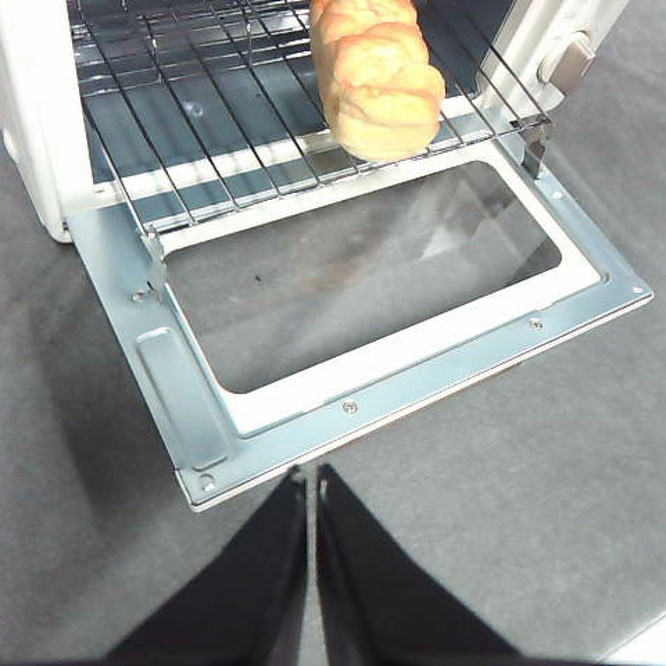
Input: What lateral and vertical jog brings the TCP onto the line toward the bread (mm)? Roughly is fine.
Output: 32 mm right, 76 mm up
Input: Is the oven within a radius of 600 mm around the gripper fingertips? Answer yes or no.
Output: yes
